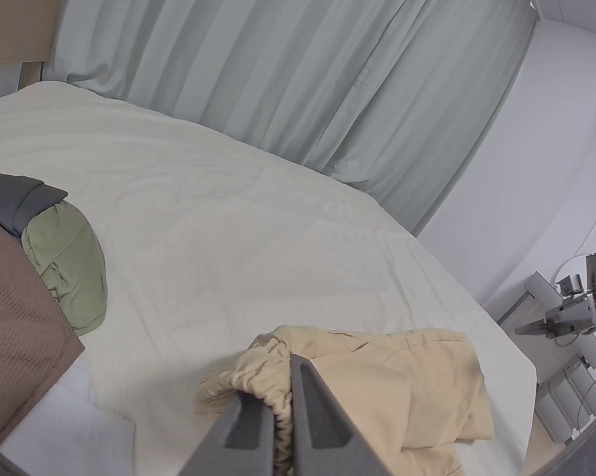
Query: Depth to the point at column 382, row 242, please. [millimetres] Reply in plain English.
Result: In camera coordinates, the point at column 382, row 242 has a depth of 835 millimetres.
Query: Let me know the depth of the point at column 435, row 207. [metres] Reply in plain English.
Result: The point at column 435, row 207 has a depth from the camera of 1.940 metres.
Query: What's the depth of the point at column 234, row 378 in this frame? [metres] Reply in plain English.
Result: Measured from the camera, the point at column 234, row 378 is 0.067 metres away.
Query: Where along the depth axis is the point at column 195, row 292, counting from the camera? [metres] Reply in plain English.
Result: Looking through the camera, the point at column 195, row 292 is about 0.258 metres away.
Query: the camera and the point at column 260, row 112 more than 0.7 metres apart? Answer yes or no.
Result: yes
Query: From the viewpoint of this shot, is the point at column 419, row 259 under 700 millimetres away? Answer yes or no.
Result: no
